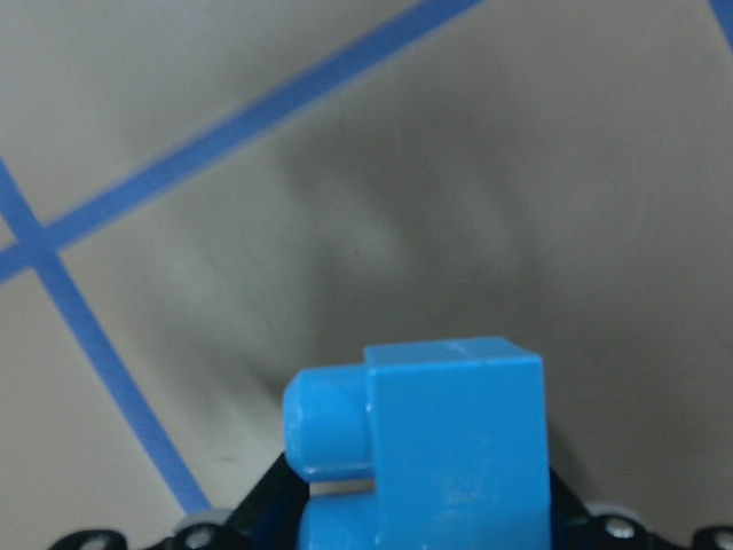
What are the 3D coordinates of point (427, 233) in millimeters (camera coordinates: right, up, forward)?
(20, 15, 185)

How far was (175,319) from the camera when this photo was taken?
18.8cm

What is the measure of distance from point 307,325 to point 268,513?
81mm

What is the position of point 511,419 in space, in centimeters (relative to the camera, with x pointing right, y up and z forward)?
(3.0, -3.0, 11.2)

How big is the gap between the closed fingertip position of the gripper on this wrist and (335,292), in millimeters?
63

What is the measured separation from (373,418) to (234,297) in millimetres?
93

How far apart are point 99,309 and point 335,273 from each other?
0.09 meters

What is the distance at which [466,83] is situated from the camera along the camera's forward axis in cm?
18.0

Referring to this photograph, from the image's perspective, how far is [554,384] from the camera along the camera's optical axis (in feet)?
0.62

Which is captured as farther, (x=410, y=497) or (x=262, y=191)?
(x=262, y=191)

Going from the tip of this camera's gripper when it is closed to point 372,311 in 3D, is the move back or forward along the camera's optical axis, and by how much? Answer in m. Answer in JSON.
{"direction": "forward", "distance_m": 0.027}

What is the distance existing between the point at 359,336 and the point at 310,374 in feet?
0.21

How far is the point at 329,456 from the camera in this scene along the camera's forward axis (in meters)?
0.12

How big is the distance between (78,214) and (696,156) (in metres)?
0.21

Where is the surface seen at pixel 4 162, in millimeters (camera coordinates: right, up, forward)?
(-127, 40, 184)

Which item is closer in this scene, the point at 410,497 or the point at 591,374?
the point at 410,497

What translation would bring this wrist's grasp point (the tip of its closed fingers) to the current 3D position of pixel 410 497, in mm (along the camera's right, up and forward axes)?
(-4, 11, -49)

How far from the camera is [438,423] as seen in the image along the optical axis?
0.11m

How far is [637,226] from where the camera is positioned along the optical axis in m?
0.18

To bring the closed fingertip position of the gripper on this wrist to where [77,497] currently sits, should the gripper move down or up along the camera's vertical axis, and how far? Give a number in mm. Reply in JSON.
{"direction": "down", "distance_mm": 23}

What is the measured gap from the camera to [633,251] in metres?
0.18

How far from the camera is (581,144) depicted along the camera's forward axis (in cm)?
18.2

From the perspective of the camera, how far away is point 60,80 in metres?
0.18

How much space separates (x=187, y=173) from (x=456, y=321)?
10.7cm
